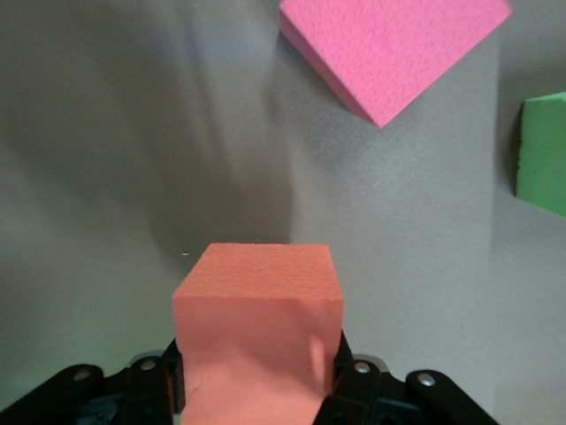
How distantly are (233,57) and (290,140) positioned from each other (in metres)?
0.052

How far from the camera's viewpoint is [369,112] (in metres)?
0.134

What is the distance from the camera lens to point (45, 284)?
0.731 feet

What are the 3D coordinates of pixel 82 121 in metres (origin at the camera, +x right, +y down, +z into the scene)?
(-0.111, -0.052, 0.186)

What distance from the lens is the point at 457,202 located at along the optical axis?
0.686 ft

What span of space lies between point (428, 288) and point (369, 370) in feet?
0.445

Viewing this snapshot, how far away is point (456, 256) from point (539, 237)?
0.053 m

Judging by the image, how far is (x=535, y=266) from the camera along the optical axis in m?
0.225

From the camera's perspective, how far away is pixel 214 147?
0.192 metres

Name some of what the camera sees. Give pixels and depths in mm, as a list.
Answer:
- orange block (256,322): 113 mm

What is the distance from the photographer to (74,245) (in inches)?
8.39

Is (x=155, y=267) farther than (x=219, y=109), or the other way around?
(x=155, y=267)

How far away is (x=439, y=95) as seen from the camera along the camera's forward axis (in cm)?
18.7

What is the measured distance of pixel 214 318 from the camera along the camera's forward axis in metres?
0.113

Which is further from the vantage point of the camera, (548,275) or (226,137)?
(548,275)

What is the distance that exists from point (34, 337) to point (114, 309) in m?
0.064

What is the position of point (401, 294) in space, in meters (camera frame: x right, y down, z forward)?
(0.078, 0.053, 0.231)
